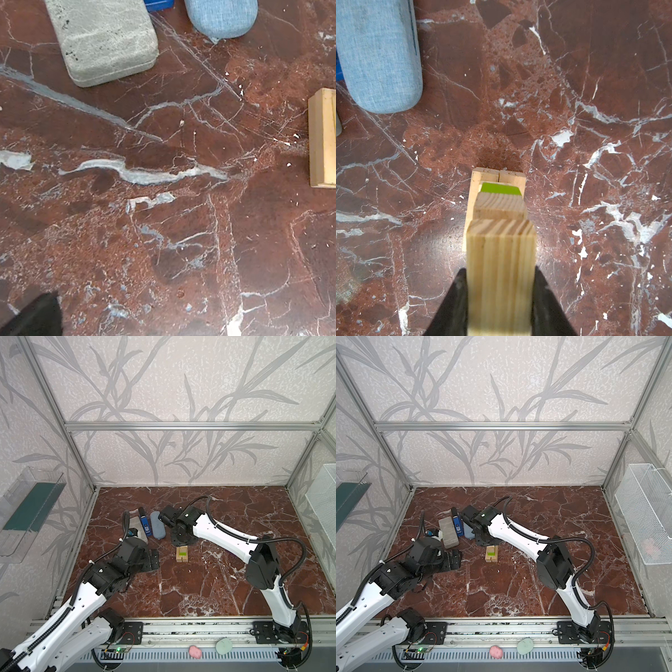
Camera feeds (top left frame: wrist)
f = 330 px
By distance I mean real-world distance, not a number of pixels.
* **the point at column 272, row 116 to the point at column 202, row 178 dist:** 8 centimeters
* **Distance (the point at column 6, row 35, the point at column 139, row 317):** 22 centimeters
* **depth to the point at column 202, row 178:** 27 centimeters
